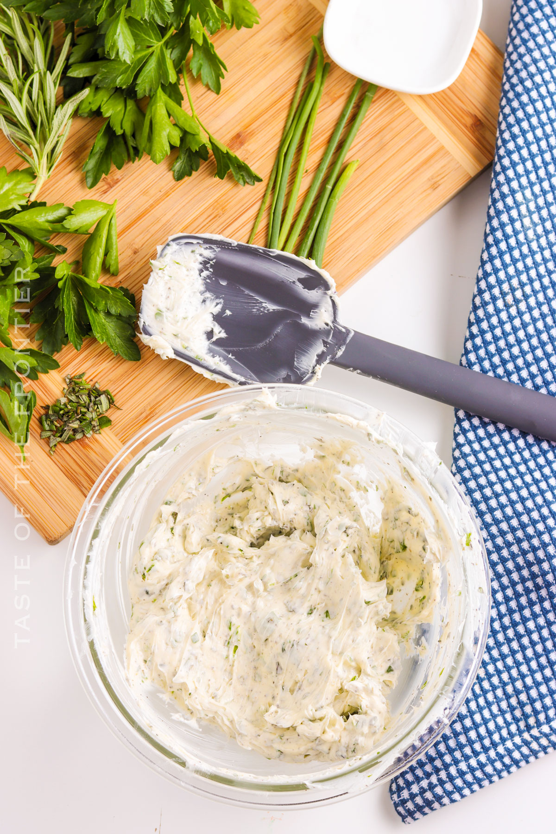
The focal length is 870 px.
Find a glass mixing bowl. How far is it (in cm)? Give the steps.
Location: (128, 529)
Endpoints: (74, 535), (477, 669)
Size in the image = √((477 − 74)² + (669 − 535)²) = 425 px
Actual size ≈ 18.4 cm
Distance = focal length × actual size / size in the image = 870 × 18.4 / 425 = 37.7 cm
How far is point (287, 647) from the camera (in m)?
0.374
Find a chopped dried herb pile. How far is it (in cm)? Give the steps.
Location: (76, 412)
Endpoints: (45, 438), (107, 390)
Size in the image = √((107 − 45)² + (438 − 390)²) = 78 px
Actual size ≈ 3.8 cm
Distance = focal length × actual size / size in the image = 870 × 3.8 / 78 = 42.4 cm
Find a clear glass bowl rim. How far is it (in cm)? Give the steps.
Location: (103, 686)
Endpoints: (116, 456), (313, 803)
Size in the image = √((313 − 116)² + (803 − 456)²) = 399 px
Actual size ≈ 17.2 cm
Distance = focal length × actual size / size in the image = 870 × 17.2 / 399 = 37.5 cm
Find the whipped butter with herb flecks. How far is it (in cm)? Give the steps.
Location: (281, 598)
Endpoints: (232, 736), (347, 418)
Size in the image = √((347 − 232)² + (736 − 418)²) = 338 px
Actual size ≈ 14.9 cm
Distance = focal length × actual size / size in the image = 870 × 14.9 / 338 = 38.4 cm
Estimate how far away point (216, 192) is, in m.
0.427
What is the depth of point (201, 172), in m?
0.426
